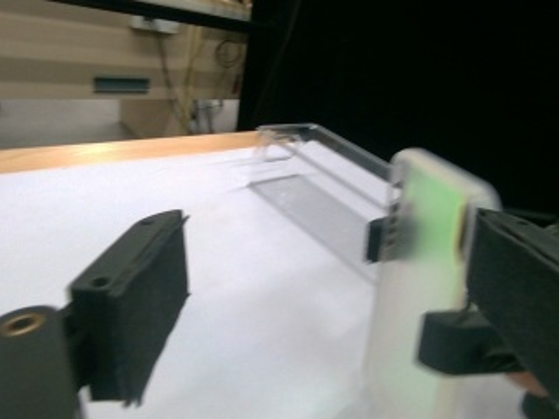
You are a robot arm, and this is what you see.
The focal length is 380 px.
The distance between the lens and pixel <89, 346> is 0.066 metres.
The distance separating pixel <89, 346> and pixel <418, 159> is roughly 0.145 metres.
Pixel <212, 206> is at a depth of 0.402 metres.
